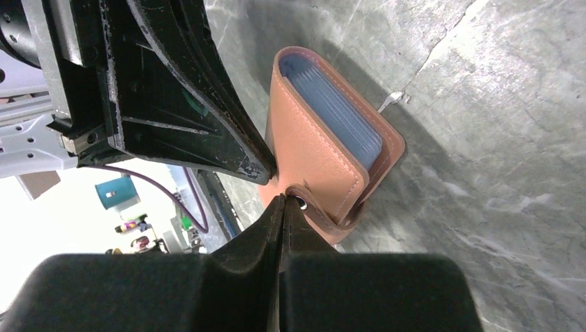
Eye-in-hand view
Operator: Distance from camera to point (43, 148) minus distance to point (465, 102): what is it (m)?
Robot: 0.258 m
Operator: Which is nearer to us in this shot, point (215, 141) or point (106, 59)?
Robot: Point (106, 59)
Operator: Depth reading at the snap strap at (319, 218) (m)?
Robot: 0.138 m
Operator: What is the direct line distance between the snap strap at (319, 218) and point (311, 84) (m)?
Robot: 0.061 m
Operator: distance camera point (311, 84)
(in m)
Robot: 0.136 m
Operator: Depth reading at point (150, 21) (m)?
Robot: 0.121 m
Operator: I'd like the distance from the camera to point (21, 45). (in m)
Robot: 0.139 m
